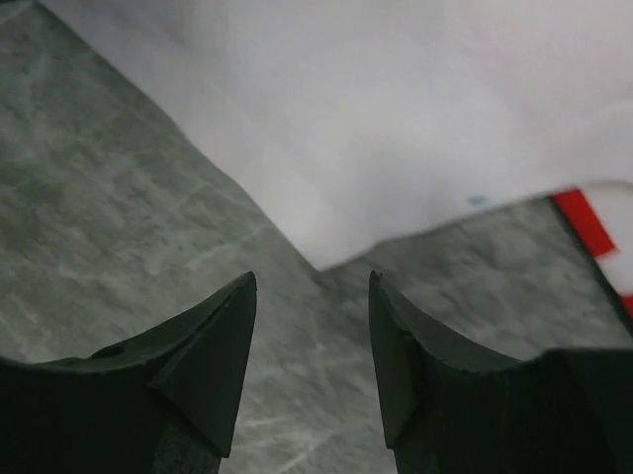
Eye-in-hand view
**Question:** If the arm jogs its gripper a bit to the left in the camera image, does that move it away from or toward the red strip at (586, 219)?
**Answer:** away from

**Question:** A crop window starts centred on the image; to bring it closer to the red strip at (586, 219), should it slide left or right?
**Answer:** right

